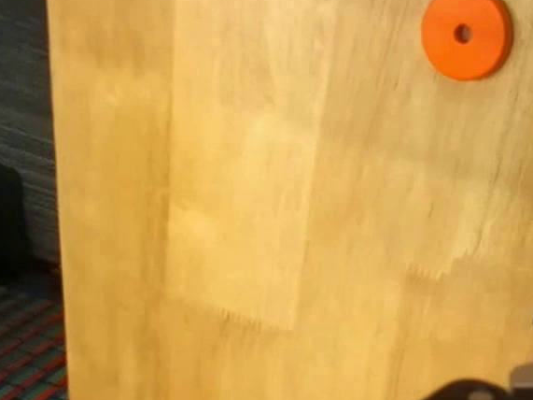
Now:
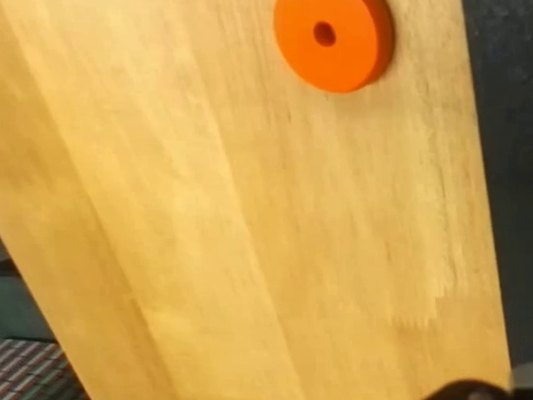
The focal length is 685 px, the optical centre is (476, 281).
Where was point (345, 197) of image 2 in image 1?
[414, 159]
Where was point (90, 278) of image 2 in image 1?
[130, 165]
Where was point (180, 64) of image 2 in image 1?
[320, 16]
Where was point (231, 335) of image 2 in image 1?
[250, 249]
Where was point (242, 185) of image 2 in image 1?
[327, 125]
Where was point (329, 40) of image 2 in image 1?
[464, 39]
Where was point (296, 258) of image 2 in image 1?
[346, 196]
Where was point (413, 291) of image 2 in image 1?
[437, 247]
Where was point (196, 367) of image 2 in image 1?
[198, 271]
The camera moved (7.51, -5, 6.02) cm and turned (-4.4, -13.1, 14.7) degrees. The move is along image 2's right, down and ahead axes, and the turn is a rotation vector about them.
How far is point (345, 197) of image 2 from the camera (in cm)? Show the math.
Same point in image 1: (414, 159)
Lens distortion: small
Without the rotation = (414, 159) rotated by (4.4, 13.1, -14.7) degrees = (534, 104)
Disparity in x = 534 - 345 = 189 px
Pixels from centre = 534 - 476 = 58 px
Depth = (focal length * move right - pixels from centre * move ahead) / disparity = (685 * 7.51 - 58 * 6.02) / 189 = (5144.35 - 349.16) / 189 = 4795.19 / 189 = 25.4 cm
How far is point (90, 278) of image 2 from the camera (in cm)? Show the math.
Same point in image 1: (130, 165)
Lens distortion: small
Without the rotation = (130, 165) rotated by (4.4, 13.1, -14.7) degrees = (283, 189)
Disparity in x = 283 - 90 = 193 px
Pixels from centre = 283 - 476 = -193 px
Depth = (focal length * move right - pixels from centre * move ahead) / disparity = (685 * 7.51 - (-193) * 6.02) / 193 = (5144.35 - (-1161.86)) / 193 = 6306.21 / 193 = 32.7 cm
